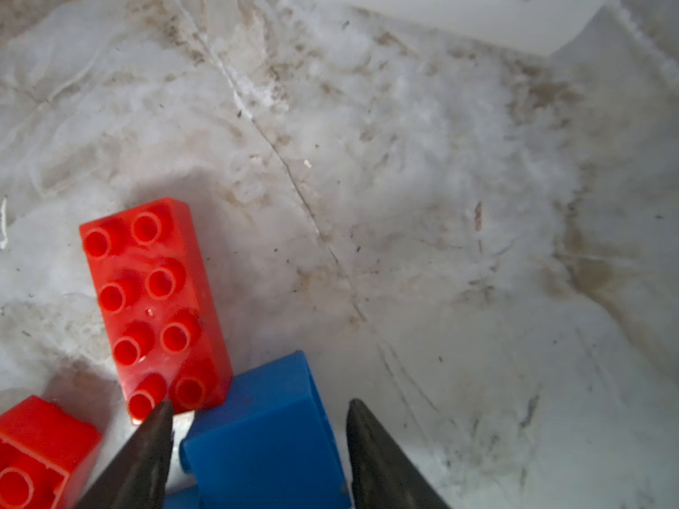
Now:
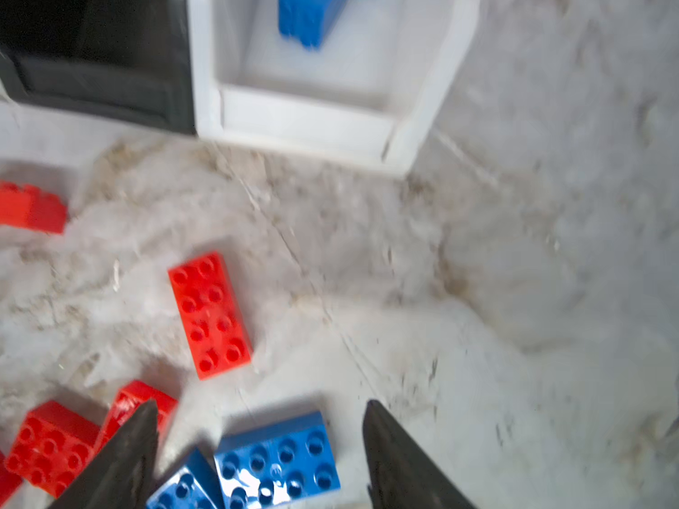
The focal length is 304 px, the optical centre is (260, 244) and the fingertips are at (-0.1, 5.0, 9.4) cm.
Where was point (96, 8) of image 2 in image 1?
out of view
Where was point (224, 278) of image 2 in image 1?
[180, 247]
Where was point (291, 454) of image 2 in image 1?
out of view
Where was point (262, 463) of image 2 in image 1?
out of view
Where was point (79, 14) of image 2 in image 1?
out of view
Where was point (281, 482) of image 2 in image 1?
out of view
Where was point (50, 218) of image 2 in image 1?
out of view
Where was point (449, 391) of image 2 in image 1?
[552, 448]
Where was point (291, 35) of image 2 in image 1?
out of view
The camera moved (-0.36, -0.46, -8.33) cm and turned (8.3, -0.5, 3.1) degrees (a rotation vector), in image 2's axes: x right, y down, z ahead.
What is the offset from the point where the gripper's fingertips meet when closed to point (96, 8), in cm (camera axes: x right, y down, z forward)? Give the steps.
Same point in image 1: out of view, so can't triangulate
Depth by eye: about 21.4 cm
Right of the camera: about -11.5 cm
Down from the camera: about -15.6 cm
Offset = (right, down, depth) - fingertips = (-11.5, -15.6, 21.4) - (-0.1, 5.0, 9.4) = (-11.4, -20.6, 12.0) cm
Would closing now pinch that exact spot? no
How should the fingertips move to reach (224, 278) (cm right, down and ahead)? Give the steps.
Same point in image 1: (180, 247)
Lens distortion: small
Corrected for the turn = (180, 247) rotated by (-8.3, 0.5, -3.1) degrees = (183, 296)
Shift in x = 183 - 224 = -41 px
Pixels from centre = 183 - 260 = -77 px
Depth = (focal length * move right - pixels from centre * move ahead) / shift = (304 * (-0.36) - (-77) * (-8.33)) / (-41) = (-109.44 - 641.41) / (-41) = -750.85 / (-41) = 18.3 cm
Right of the camera: about -2.1 cm
Down from the camera: about 1.9 cm
Offset = (right, down, depth) - fingertips = (-2.1, 1.9, 18.3) - (-0.1, 5.0, 9.4) = (-2.0, -3.1, 8.9) cm
Would closing now pinch that exact spot? no
